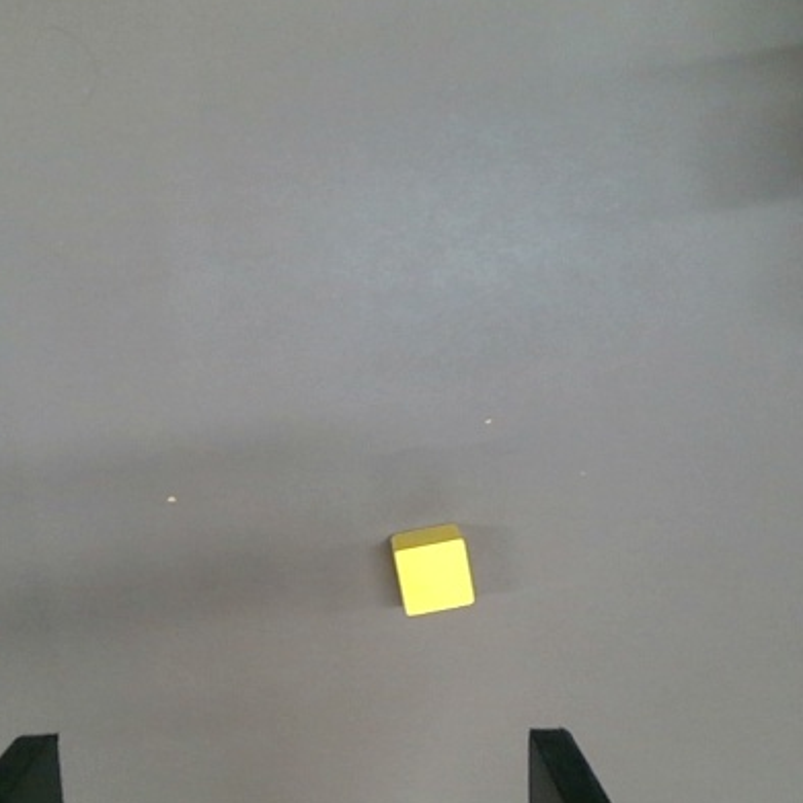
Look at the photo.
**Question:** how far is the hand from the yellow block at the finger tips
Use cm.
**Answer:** Approximately 40.6 cm.

